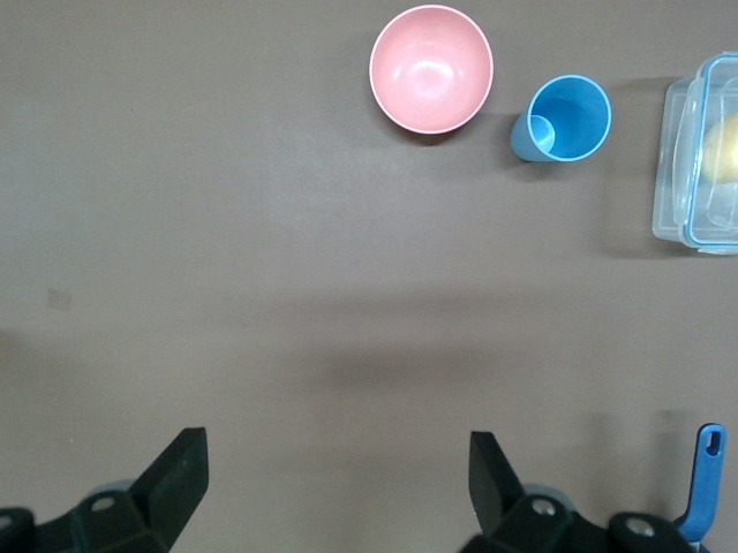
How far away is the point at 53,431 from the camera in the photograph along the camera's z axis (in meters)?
0.60

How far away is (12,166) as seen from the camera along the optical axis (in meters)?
0.56

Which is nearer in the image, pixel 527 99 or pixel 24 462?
pixel 527 99

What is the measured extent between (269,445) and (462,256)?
0.36 meters

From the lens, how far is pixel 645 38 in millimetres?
532

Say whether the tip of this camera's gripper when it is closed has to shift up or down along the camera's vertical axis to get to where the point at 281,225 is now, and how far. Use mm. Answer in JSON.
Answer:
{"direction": "up", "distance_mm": 127}

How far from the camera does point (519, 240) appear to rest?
1.850 ft

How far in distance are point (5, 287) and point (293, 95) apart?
44.9cm

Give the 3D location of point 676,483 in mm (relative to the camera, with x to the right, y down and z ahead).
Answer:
(415, 280, 603)

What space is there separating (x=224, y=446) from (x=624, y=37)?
726 millimetres

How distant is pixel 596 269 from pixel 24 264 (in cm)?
73.6

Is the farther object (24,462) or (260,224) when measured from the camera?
(24,462)

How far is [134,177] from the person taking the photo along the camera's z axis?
21.90 inches

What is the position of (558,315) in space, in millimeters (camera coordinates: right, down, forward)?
(241, 48, 575)

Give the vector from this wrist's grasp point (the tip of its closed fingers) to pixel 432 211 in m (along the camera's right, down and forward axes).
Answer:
(0.087, -0.144, 0.396)

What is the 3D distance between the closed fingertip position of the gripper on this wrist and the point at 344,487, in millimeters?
498

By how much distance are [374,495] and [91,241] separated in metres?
0.50

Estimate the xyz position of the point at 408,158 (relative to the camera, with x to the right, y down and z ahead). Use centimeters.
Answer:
(4.6, -14.8, 55.2)

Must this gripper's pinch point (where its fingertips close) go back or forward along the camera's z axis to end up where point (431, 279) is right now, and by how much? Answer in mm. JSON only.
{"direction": "forward", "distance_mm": 406}

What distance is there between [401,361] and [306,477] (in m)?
0.21

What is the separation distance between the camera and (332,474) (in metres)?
0.60

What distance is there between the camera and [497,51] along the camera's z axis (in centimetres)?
53.5

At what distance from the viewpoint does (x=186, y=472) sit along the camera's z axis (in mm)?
133

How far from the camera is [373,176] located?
0.56m
